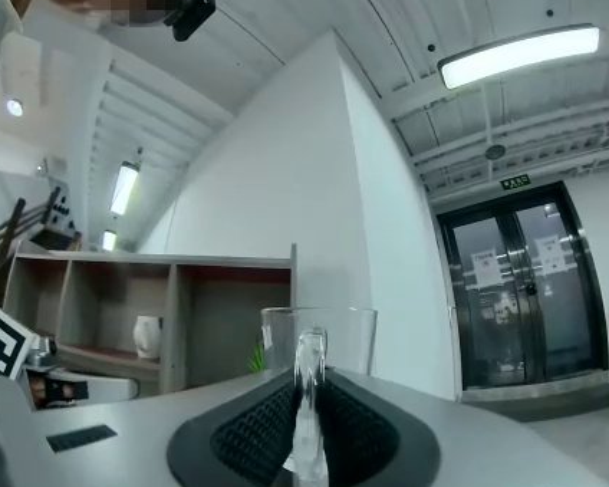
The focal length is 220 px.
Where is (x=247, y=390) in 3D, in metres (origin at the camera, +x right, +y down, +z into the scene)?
(-0.024, 0.061, 0.078)

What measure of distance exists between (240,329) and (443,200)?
9.579ft

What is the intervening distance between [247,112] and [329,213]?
4.309 ft

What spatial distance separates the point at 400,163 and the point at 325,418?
1483 millimetres

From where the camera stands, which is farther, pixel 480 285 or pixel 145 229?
pixel 145 229

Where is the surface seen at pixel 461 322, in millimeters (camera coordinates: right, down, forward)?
(2011, 996, 2285)

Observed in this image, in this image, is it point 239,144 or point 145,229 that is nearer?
point 239,144

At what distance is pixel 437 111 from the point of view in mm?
1612

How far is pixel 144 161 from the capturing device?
2129mm

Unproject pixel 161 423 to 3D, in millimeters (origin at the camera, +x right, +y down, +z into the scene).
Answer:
(-45, 55, 48)

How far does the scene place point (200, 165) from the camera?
6.105 ft

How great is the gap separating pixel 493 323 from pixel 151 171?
4.559 meters

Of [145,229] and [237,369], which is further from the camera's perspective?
[145,229]

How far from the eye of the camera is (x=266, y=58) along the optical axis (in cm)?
131.4

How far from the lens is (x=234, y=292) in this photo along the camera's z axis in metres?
0.533

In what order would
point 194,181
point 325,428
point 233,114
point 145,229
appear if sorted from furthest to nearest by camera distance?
point 145,229 → point 194,181 → point 233,114 → point 325,428

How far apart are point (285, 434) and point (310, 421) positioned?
1.5 centimetres

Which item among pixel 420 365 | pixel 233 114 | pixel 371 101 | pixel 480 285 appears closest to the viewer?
pixel 420 365

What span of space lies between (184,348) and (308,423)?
1.518 feet

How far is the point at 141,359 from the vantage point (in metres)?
0.366

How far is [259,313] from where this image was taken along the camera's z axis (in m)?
0.520

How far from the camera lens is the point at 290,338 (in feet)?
0.378

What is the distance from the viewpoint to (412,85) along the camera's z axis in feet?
4.646
